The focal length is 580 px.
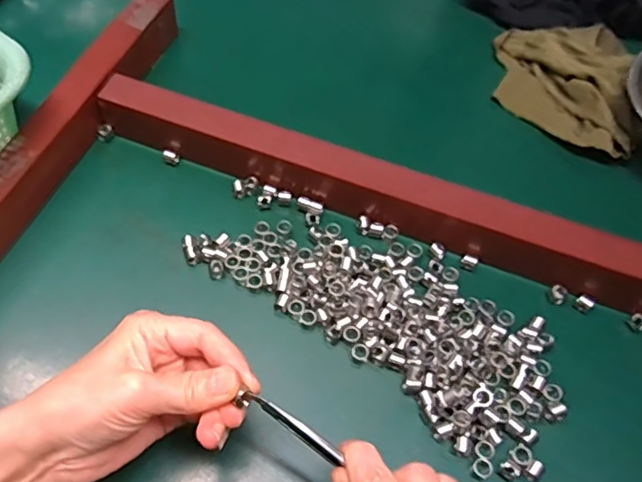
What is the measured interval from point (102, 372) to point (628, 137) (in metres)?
0.395

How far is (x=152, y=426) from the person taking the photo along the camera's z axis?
11.22 inches

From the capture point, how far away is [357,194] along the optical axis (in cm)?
40.8

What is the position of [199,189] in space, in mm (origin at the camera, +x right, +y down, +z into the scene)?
(-89, -37, 417)

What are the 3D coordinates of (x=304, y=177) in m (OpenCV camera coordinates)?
(-0.013, -0.044, 0.410)

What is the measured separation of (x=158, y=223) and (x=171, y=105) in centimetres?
8.2

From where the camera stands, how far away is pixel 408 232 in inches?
15.62

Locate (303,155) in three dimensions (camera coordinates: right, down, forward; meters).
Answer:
(-0.013, -0.056, 0.392)

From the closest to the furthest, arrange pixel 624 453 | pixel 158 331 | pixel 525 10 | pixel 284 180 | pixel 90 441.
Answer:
pixel 90 441 < pixel 158 331 < pixel 624 453 < pixel 284 180 < pixel 525 10

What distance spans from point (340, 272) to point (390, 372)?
0.070 meters

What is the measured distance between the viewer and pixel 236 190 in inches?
16.06

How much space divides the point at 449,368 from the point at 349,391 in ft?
0.199

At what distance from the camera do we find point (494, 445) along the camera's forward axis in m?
0.322

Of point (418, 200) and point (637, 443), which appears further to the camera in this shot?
point (418, 200)

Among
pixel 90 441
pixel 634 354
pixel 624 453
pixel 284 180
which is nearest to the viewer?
pixel 90 441

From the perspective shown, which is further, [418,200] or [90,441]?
[418,200]

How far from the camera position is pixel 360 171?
395mm

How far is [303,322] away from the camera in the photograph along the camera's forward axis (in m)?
0.358

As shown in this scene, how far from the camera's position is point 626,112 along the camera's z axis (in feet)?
1.468

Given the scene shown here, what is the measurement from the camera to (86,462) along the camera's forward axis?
255 mm

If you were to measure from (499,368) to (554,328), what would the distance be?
50 mm

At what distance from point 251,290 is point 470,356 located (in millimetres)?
139

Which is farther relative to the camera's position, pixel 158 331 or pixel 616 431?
pixel 616 431
